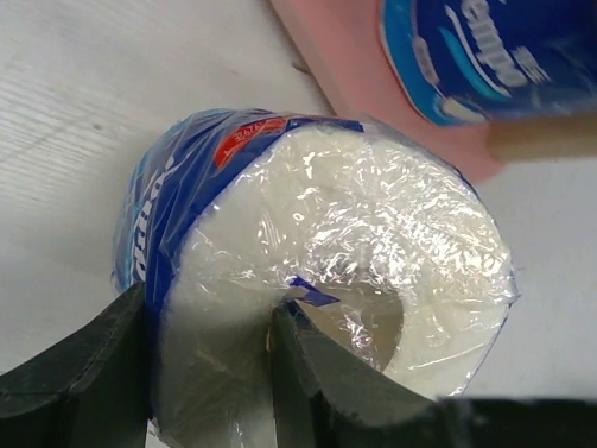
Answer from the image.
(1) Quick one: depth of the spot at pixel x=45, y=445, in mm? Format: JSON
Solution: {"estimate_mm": 57}
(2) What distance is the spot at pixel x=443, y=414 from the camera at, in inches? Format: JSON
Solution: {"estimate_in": 1.5}
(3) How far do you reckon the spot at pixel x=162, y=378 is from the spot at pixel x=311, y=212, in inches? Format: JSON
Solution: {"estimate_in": 2.1}
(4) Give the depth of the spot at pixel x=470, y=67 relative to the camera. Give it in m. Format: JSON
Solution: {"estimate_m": 0.259}
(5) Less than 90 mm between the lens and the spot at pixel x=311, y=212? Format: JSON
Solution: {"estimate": false}
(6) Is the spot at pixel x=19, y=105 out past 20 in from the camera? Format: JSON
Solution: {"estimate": false}
